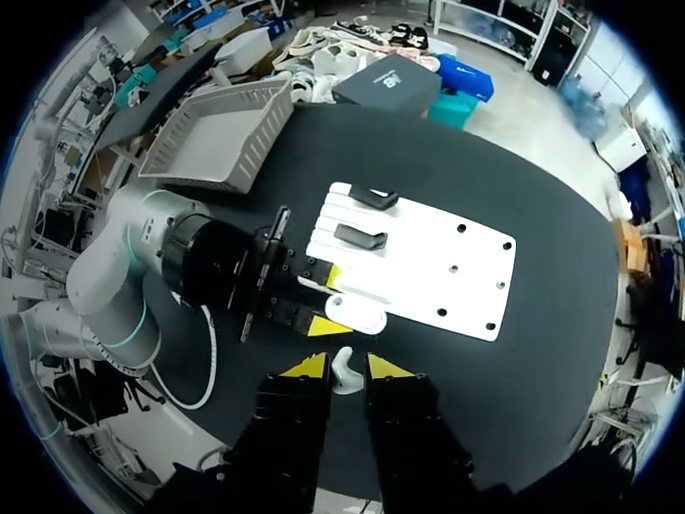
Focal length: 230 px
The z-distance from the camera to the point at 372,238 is twenty-eight centimetres.
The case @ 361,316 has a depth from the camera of seventeen centimetres.
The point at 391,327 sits twenty-nine centimetres from the camera.
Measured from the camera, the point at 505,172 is thirty-one centimetres away.
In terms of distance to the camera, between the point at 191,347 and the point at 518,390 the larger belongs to the point at 191,347.
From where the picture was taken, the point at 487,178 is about thirty-one centimetres away.
